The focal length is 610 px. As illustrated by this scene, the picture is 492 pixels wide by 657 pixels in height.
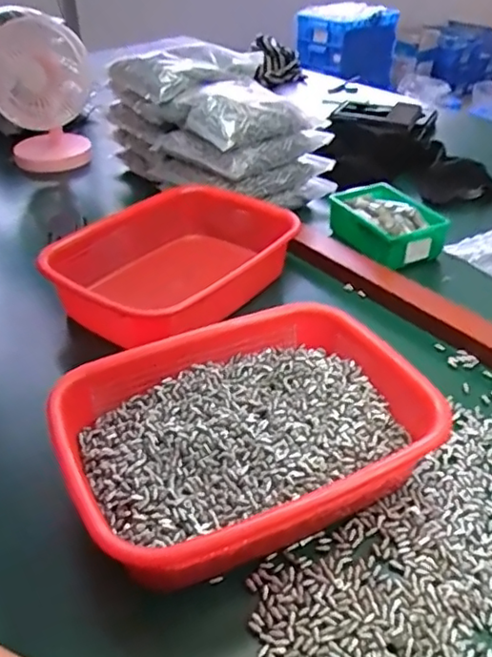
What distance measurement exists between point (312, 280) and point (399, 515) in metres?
0.35

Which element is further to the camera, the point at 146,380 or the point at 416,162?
the point at 416,162

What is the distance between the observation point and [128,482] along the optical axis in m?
0.45

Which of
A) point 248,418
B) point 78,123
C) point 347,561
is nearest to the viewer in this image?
point 347,561

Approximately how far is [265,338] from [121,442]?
0.17m

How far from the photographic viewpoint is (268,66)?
147.9 centimetres

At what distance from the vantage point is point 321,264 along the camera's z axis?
2.469ft

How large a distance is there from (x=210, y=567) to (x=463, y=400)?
0.30m

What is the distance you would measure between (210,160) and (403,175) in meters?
0.37

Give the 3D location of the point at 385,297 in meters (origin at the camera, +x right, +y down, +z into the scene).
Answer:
(0.166, -0.037, 0.726)

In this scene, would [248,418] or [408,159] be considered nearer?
[248,418]

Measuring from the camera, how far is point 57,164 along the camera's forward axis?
106.2cm

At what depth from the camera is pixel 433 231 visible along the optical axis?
0.77 metres

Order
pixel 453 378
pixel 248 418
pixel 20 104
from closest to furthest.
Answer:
pixel 248 418
pixel 453 378
pixel 20 104

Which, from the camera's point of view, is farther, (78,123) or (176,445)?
(78,123)

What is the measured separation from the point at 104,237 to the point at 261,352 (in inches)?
11.19

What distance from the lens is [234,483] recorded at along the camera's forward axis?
18.22 inches

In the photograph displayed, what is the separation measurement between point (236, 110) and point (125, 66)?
209 mm

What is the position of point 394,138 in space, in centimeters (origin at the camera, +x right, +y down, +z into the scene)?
(25.6, -32.8, 104.4)

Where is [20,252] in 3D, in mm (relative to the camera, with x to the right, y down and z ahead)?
(-422, -143, 1116)

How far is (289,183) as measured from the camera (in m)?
0.90

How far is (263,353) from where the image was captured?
57.5cm

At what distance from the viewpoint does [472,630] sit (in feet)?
1.34
